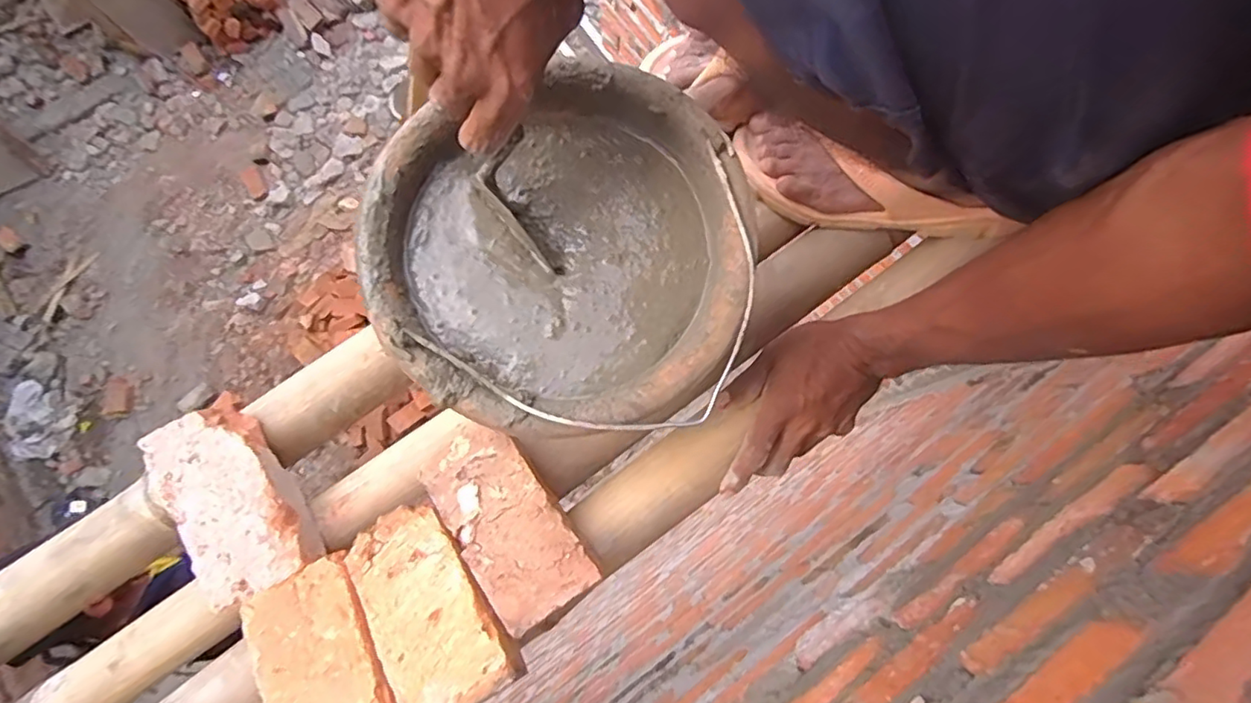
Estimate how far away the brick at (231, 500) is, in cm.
47.8
